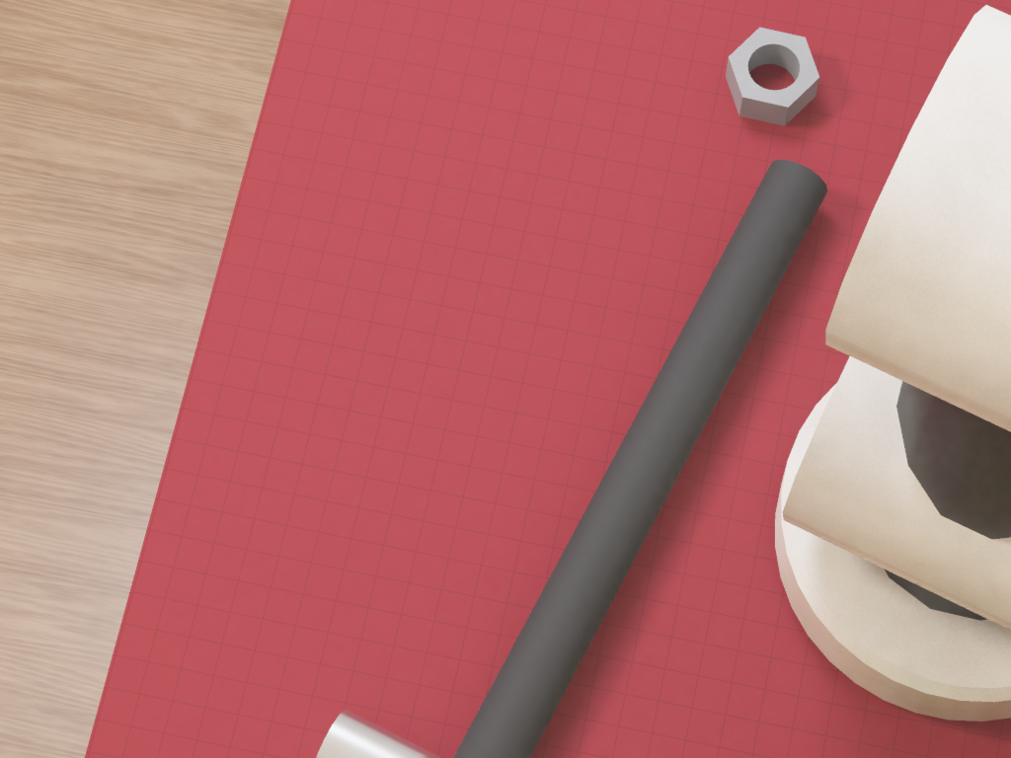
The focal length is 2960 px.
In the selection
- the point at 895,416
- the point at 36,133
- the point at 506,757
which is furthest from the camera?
the point at 36,133

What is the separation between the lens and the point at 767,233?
1138 millimetres

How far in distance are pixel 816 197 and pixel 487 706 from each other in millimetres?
240

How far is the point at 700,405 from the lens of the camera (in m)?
1.11

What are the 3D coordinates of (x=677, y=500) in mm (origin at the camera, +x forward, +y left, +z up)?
(1125, -65, -46)

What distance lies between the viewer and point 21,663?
1.83 m

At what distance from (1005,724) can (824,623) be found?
0.08m

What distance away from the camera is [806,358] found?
114.6 centimetres

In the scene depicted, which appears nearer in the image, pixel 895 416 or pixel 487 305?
pixel 895 416

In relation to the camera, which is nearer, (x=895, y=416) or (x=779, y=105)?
(x=895, y=416)

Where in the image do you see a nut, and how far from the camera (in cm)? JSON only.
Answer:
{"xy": [779, 54], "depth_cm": 118.5}

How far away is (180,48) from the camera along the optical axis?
6.523 ft

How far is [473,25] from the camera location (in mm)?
1199

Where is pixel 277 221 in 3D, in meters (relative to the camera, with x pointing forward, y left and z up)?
(1.167, 0.090, 0.062)

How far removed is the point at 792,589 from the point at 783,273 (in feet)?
0.42

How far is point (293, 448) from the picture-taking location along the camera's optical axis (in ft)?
3.71

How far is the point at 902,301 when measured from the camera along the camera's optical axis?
2.696 feet

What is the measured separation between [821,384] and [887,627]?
0.376ft
